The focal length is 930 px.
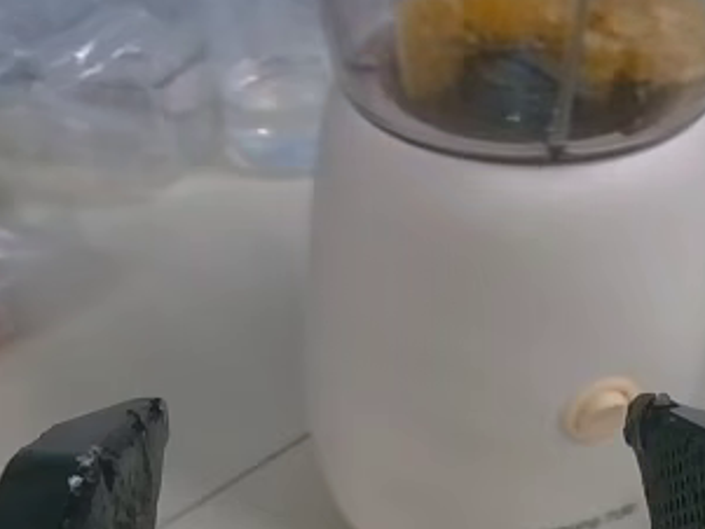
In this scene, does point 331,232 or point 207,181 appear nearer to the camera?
point 331,232

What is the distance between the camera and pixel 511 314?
24.3 cm

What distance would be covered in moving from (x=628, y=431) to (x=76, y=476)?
0.212 ft

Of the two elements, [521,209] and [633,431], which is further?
[521,209]

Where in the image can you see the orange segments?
[560, 8]

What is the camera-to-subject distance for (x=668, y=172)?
23.6 cm

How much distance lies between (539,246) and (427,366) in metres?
0.05

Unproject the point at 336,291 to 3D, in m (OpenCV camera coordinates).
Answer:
(-0.005, 0.008, 0.269)

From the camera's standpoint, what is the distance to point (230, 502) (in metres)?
0.34

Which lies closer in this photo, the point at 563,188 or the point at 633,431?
the point at 633,431

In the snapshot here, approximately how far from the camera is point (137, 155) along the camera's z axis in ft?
1.66

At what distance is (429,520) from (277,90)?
315 millimetres

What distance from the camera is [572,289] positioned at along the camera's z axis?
238mm

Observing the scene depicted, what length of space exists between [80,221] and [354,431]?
0.846 ft

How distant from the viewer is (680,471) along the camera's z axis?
0.296 ft

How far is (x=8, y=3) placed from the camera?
54.7 cm

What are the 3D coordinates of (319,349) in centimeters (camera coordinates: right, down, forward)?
(-1.0, 2.7, 28.8)

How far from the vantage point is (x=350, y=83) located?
24.8cm
